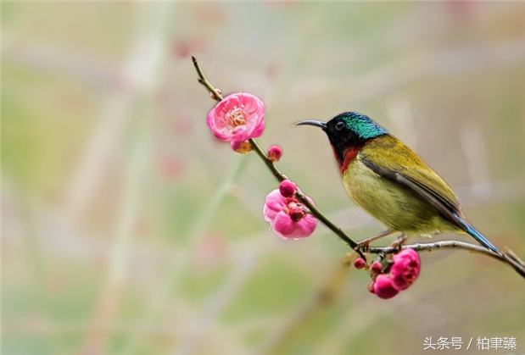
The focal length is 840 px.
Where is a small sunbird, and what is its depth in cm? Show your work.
Location: (393, 181)
Edge pixels: (304, 120), (500, 254)
Apparent span = √((500 − 304)² + (254 − 120)²) = 237 px
Physical span ≈ 10.2 cm
Depth = focal length × physical span ÷ apparent span = 840 × 10.2 ÷ 237 = 36.2 cm
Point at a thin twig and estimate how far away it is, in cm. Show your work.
Location: (278, 173)
Edge pixels: (192, 56), (363, 257)
Apparent span = √((363 − 192)² + (257 − 56)²) = 264 px
Physical span ≈ 8.9 cm
Depth = focal length × physical span ÷ apparent span = 840 × 8.9 ÷ 264 = 28.3 cm
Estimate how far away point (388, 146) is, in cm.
37.8
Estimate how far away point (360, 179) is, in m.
0.361
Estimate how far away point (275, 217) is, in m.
0.300
